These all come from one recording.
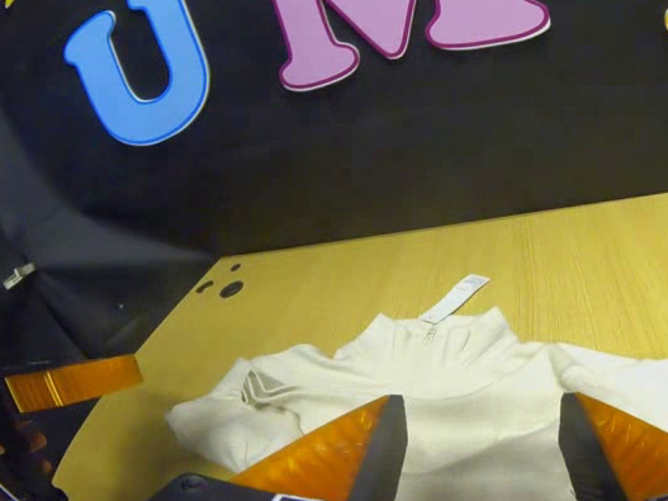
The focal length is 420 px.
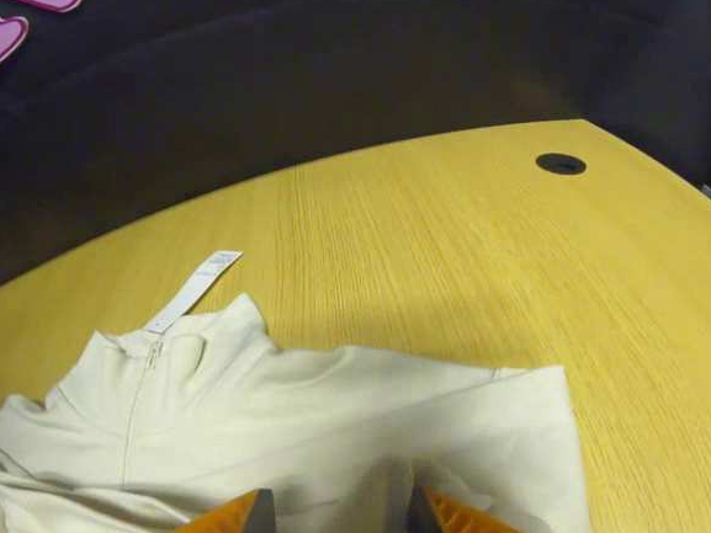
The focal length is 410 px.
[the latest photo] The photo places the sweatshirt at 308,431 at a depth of 19.6 cm.
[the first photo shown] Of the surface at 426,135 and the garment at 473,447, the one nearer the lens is the garment at 473,447.
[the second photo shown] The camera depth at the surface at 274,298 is 31.2 cm.
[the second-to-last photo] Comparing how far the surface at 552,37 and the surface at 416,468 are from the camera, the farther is the surface at 552,37.
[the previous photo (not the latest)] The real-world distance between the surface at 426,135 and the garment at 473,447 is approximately 44.8 cm.
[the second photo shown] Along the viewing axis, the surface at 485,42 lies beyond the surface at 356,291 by 8.9 cm.
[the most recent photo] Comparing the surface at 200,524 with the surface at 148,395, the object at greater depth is the surface at 148,395.
